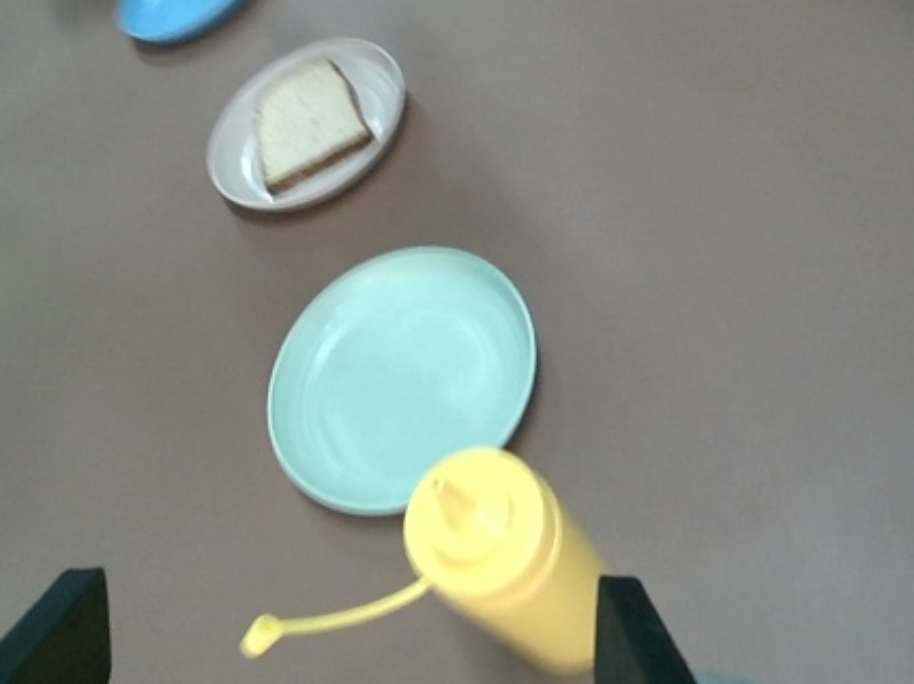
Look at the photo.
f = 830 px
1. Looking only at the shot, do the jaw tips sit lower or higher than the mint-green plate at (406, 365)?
lower
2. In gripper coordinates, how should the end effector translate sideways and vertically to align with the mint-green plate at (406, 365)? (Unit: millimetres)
right 9 millimetres, then down 40 millimetres
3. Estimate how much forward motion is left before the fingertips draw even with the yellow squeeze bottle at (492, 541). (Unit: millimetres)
155 millimetres
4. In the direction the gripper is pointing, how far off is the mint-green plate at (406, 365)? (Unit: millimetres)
422 millimetres
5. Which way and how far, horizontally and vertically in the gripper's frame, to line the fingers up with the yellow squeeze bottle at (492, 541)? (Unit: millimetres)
right 42 millimetres, then down 56 millimetres
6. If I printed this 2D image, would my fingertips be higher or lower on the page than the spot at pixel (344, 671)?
higher
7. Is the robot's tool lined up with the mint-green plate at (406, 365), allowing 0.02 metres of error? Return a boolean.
false
